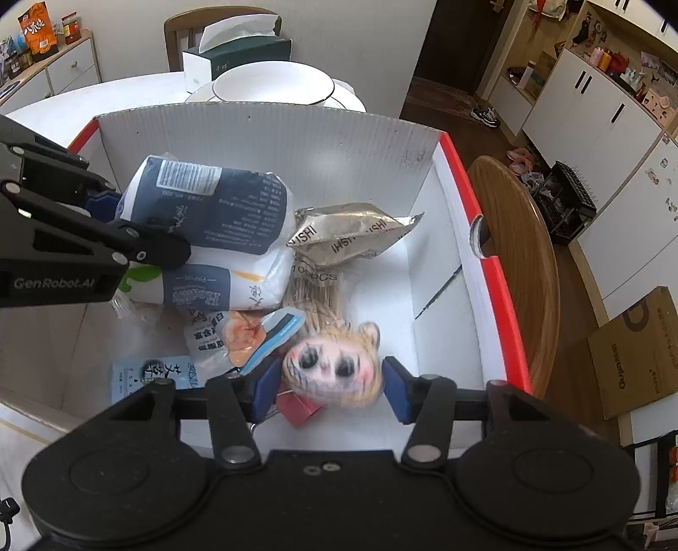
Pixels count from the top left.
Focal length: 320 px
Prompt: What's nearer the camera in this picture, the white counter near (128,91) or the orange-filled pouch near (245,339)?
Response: the orange-filled pouch

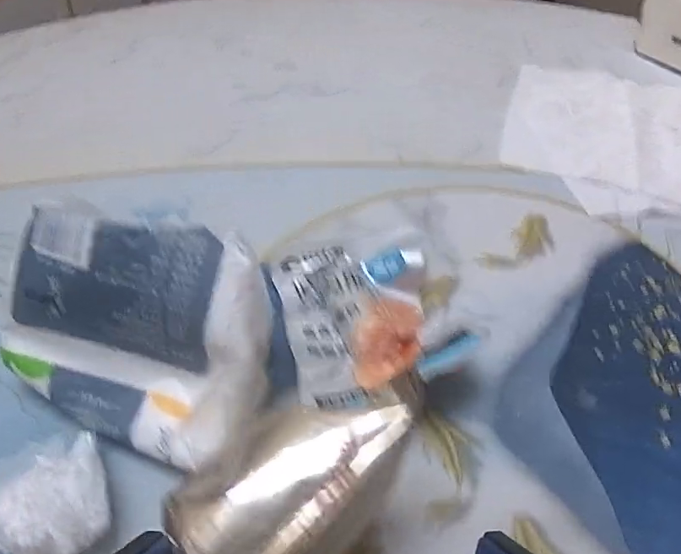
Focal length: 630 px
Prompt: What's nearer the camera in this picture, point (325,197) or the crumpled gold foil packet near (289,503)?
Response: the crumpled gold foil packet near (289,503)

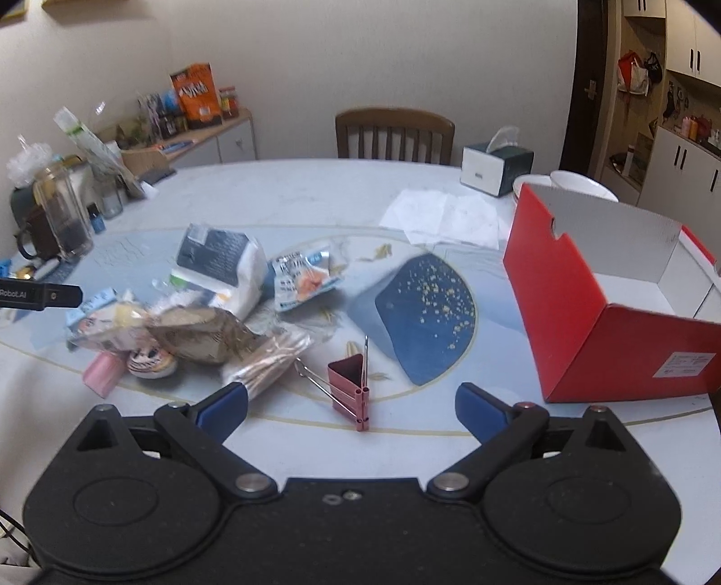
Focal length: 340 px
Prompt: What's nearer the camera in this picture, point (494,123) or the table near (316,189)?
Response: the table near (316,189)

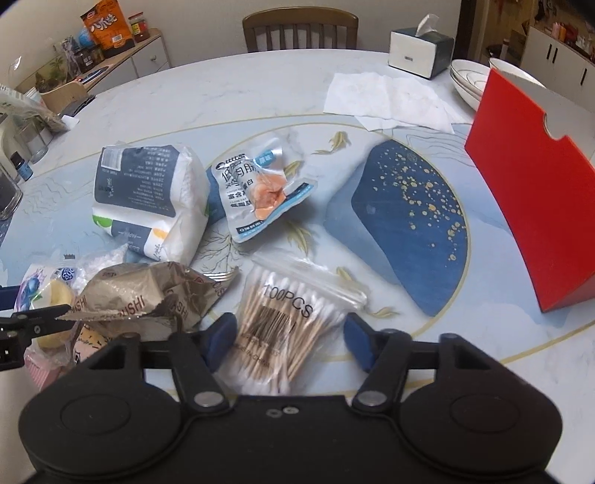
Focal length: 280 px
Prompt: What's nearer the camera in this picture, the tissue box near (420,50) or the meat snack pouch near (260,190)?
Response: the meat snack pouch

